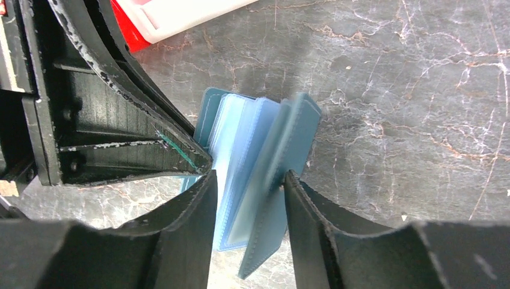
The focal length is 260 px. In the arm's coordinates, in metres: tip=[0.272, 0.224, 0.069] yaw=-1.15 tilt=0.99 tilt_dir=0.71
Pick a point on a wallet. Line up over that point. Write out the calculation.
Wallet: pixel (254, 132)
Where the gripper would land: (250, 174)
Offset right in the image ≈ 0.005 m
Offset up in the image ≈ 0.023 m
Image right, in the arm's axes = (cos(yaw), sin(yaw)) = (cos(-1.15), sin(-1.15)) = (0.408, -0.913)
Image up, in the arm's axes = (-sin(yaw), cos(yaw)) = (0.913, 0.408)
Move = offset right × image right + offset up × image up = 0.005 × (0.408, -0.913) + 0.023 × (0.913, 0.408) = (0.023, 0.005) m
Target = tip + move = (0.272, 0.224) + (0.023, 0.005) = (0.295, 0.229) m
Distance to move = √(0.023² + 0.005²) = 0.024 m
Lined up already (within 0.02 m)? 0.024 ≥ 0.02, so no
